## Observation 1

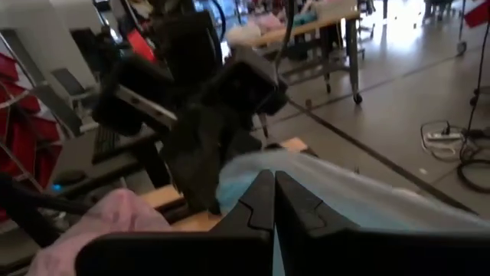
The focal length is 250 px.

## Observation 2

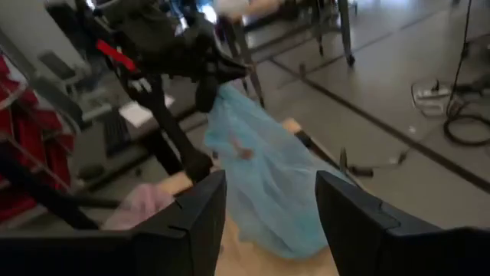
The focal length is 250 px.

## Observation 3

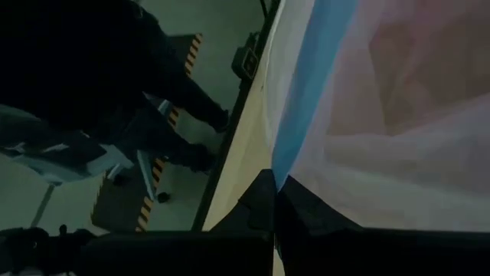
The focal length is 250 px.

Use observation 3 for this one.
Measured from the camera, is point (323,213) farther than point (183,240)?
Yes.
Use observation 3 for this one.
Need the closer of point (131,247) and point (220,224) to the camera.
point (131,247)
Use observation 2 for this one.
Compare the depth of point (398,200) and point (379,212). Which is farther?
point (398,200)
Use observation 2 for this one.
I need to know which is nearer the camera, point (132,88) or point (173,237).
point (173,237)
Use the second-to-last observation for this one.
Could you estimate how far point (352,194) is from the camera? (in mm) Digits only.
78
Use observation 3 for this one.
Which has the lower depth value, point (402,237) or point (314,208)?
point (402,237)
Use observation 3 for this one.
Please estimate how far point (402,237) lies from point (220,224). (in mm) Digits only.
41
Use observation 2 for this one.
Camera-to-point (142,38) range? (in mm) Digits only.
382
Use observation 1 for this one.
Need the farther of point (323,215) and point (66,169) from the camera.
point (66,169)
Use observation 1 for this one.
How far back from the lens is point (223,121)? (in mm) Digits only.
225
